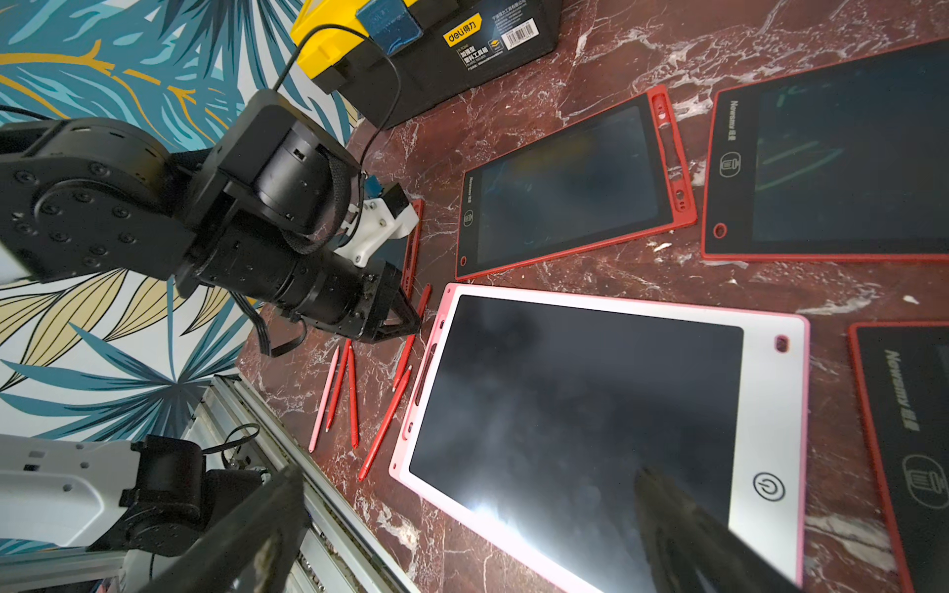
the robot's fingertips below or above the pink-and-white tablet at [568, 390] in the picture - Below.
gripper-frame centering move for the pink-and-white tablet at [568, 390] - 8 cm to the right and 9 cm down.
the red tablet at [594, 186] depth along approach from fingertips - 26 cm.
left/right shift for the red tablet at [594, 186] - 12 cm to the right.
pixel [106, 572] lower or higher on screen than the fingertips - Lower.
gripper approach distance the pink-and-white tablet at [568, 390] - 14 cm.
